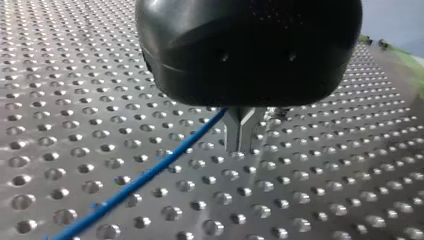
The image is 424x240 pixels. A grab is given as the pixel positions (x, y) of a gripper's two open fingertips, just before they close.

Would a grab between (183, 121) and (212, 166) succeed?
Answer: Yes

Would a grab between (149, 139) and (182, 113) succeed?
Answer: No

